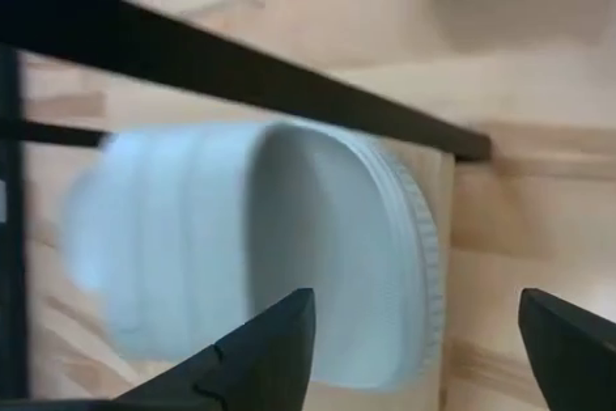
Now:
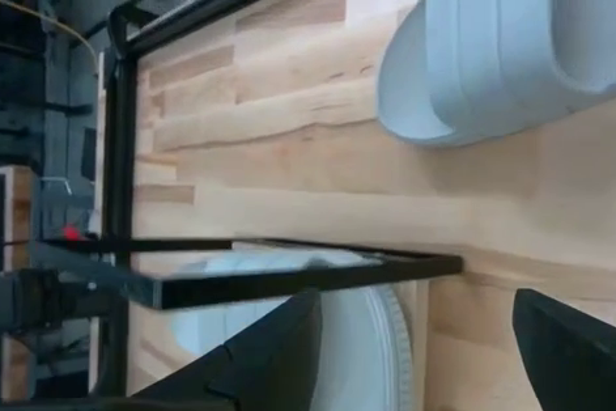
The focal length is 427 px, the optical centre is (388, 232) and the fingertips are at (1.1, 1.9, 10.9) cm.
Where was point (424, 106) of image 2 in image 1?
out of view
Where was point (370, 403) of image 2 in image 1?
[377, 339]
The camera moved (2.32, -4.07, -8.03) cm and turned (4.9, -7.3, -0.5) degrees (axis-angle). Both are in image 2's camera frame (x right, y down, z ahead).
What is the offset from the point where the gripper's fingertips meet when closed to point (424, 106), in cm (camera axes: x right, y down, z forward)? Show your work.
Same point in image 1: out of view, so can't triangulate
Estimated depth ≈ 25.3 cm
Right of the camera = (x − centre x) × depth / focal length = (424 − 388) × 25.3 / 427 = 2.1 cm
Down from the camera = (y − centre y) × depth / focal length = (106 − 232) × 25.3 / 427 = -7.5 cm
Offset = (right, down, depth) − fingertips = (2.1, -7.5, 25.3) − (1.1, 1.9, 10.9) = (1.0, -9.4, 14.4) cm
Would the fingertips close on that exact spot? no
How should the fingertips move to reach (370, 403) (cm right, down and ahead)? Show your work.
Same point in image 1: (377, 339)
Lens distortion: small
With the camera's turn undone = (377, 339) rotated by (-4.9, 7.3, 0.5) degrees = (431, 380)
Parallax in x = 431 − 370 = 61 px
Pixels from centre = 431 − 388 = 43 px
Depth = (focal length × move right − pixels from centre × move ahead) / parallax = (427 × 2.32 − 43 × (-8.03)) / 61 = (990.64 − (-345.29)) / 61 = 1335.93 / 61 = 21.9 cm
Right of the camera = (x − centre x) × depth / focal length = (370 − 388) × 21.9 / 427 = -0.9 cm
Down from the camera = (y − centre y) × depth / focal length = (403 − 232) × 21.9 / 427 = 8.8 cm
Offset = (right, down, depth) − fingertips = (-0.9, 8.8, 21.9) − (1.1, 1.9, 10.9) = (-2.0, 6.9, 11.0) cm
Would the fingertips close on that exact spot? no
